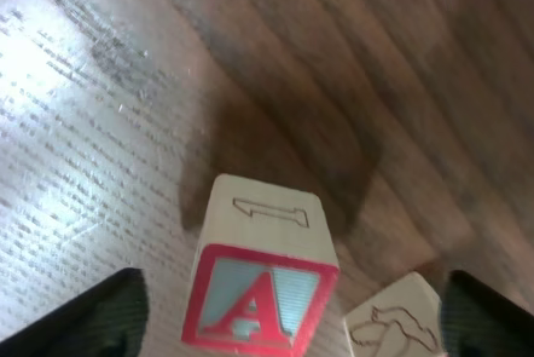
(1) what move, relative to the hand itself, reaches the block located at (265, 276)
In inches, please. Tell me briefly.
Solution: You'd move 0.2 in to the left, 0.5 in up and 0.3 in back.
